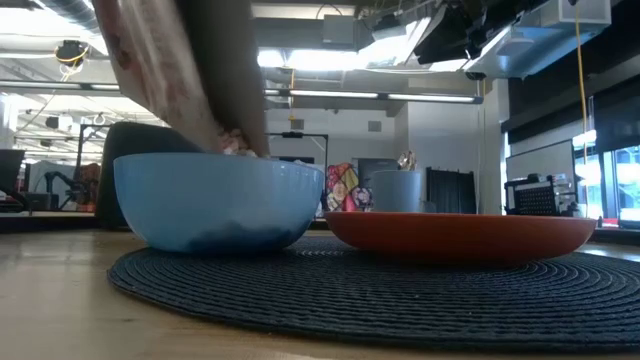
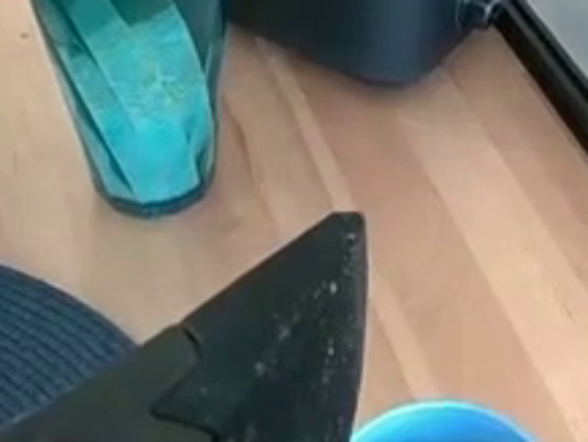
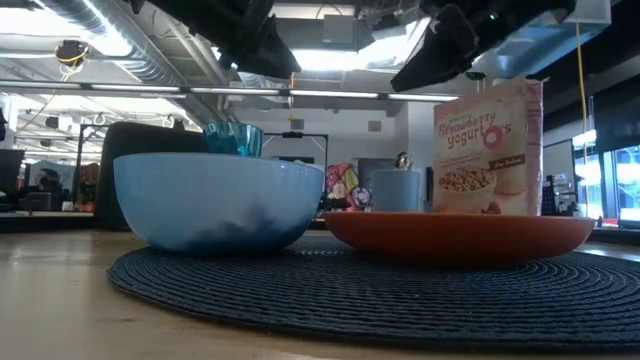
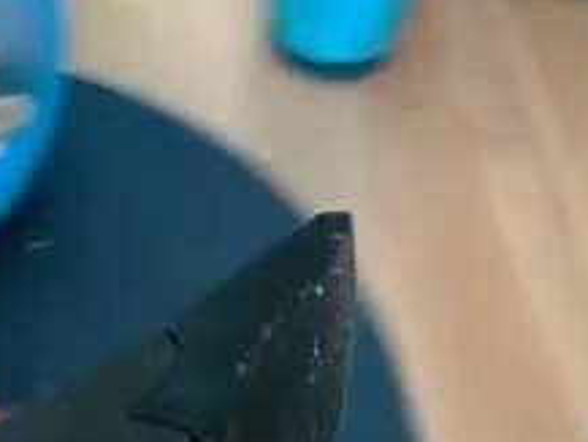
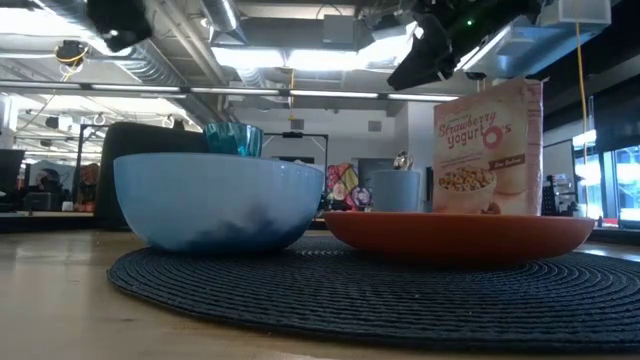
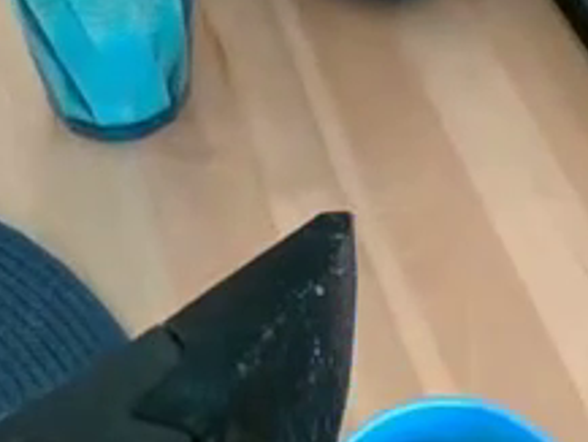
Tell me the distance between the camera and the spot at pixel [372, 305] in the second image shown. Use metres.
Roughly 0.44 meters.
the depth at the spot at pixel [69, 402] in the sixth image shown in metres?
Roughly 0.07 meters.
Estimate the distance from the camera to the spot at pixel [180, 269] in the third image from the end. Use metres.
Roughly 0.33 meters.
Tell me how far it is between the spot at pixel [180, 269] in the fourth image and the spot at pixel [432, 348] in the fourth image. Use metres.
Roughly 0.10 meters.
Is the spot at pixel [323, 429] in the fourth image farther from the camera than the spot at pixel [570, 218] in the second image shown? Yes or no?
No.
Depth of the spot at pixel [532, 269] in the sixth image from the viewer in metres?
Roughly 0.38 meters.
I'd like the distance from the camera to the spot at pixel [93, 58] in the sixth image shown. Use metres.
Roughly 0.36 meters.
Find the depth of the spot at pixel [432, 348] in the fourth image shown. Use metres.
Roughly 0.33 meters.
